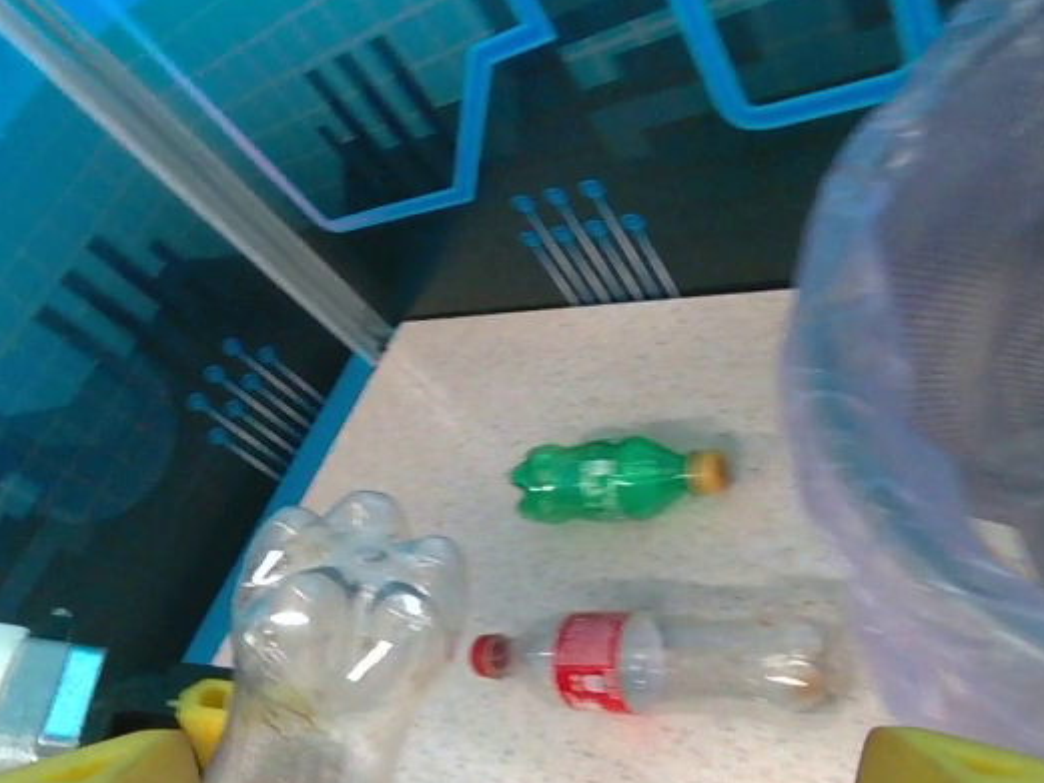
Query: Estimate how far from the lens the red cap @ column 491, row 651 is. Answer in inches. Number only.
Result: 22.2
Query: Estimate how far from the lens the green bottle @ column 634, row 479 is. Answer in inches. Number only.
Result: 21.1
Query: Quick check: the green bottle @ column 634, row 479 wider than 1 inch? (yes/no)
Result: yes
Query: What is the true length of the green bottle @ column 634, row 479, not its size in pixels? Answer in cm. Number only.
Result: 15.5
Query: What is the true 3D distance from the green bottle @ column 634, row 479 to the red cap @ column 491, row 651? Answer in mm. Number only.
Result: 160
